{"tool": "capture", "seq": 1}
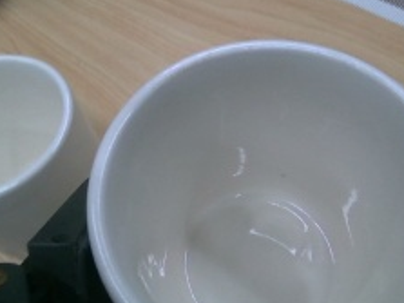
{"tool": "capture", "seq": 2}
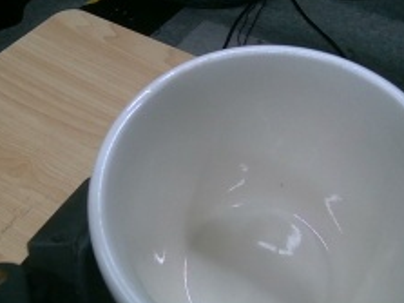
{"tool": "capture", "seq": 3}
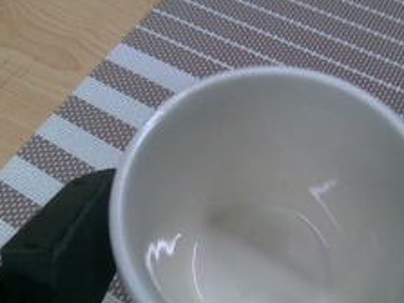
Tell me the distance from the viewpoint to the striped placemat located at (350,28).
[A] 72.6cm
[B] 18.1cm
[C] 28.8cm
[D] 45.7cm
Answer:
B
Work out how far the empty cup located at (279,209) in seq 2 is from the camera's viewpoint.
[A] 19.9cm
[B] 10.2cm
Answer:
B
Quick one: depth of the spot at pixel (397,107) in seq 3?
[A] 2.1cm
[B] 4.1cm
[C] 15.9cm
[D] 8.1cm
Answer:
C
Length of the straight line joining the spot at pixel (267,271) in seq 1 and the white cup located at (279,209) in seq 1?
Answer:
1.6cm.
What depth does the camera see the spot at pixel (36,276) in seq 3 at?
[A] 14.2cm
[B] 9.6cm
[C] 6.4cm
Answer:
C
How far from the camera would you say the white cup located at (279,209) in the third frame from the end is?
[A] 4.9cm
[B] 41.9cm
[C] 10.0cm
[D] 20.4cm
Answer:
C
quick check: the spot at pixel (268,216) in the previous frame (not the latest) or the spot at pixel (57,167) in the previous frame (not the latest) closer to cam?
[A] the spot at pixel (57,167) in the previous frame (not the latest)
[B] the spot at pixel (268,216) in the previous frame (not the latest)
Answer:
B
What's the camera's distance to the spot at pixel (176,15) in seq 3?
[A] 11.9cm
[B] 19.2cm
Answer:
B
